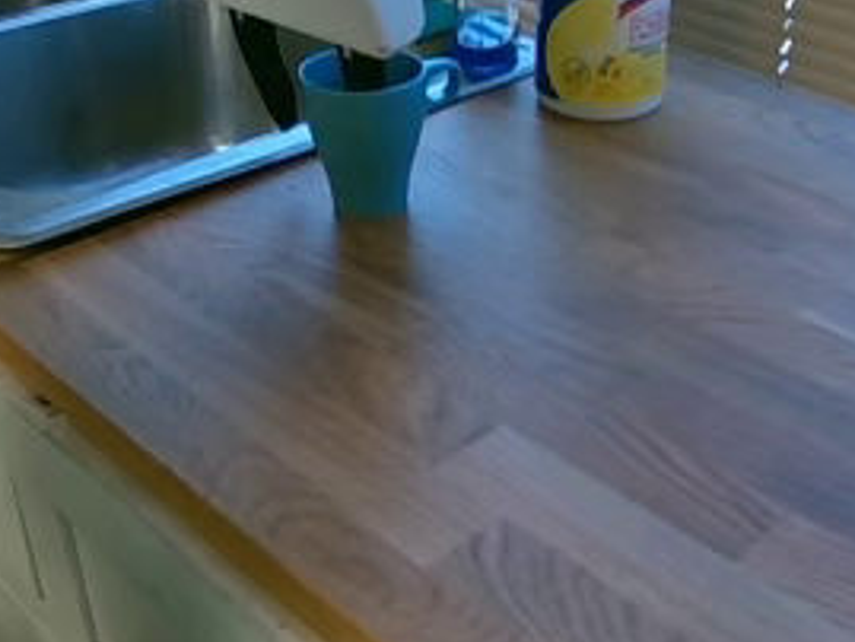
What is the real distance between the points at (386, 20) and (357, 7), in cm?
2.1
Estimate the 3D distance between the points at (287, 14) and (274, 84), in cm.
8.8
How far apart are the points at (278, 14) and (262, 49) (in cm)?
5.8
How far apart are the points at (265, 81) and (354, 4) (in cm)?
14.8
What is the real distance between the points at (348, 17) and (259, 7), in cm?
8.8
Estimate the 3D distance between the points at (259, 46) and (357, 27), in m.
0.12
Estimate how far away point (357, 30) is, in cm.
74.6
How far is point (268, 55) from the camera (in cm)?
85.0
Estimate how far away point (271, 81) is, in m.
0.86
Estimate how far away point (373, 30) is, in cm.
73.3
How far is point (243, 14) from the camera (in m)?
0.83
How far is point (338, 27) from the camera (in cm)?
75.7
